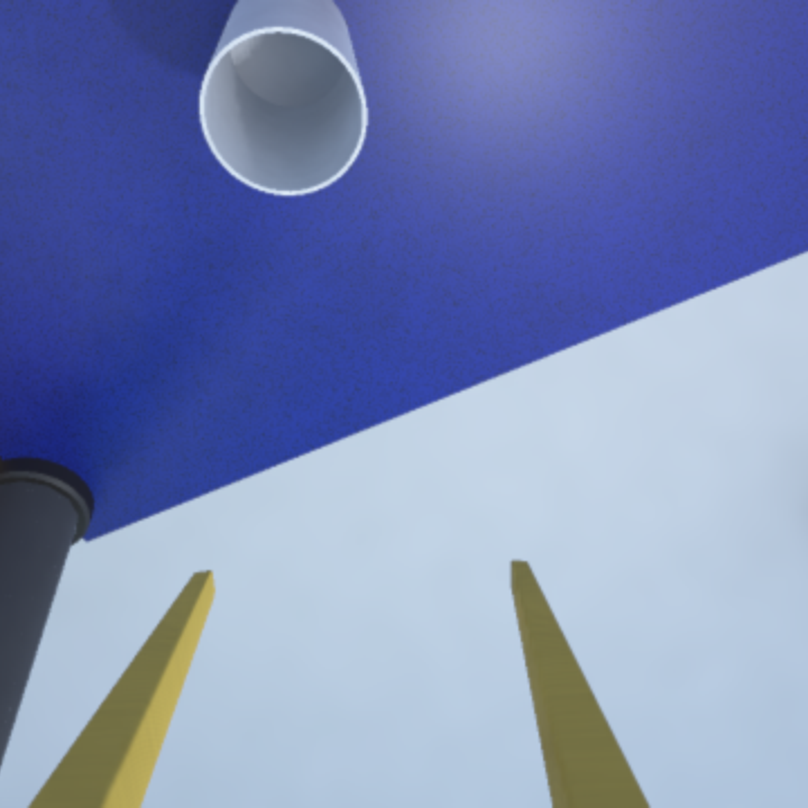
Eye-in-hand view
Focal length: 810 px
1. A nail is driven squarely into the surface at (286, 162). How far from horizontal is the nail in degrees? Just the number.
1
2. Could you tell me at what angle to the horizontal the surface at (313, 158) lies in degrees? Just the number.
89
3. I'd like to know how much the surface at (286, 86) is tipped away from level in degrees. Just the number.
0
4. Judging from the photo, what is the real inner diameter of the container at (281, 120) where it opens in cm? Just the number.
7.2
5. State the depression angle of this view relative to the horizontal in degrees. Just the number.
53
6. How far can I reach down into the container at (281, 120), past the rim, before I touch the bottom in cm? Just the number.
13.2
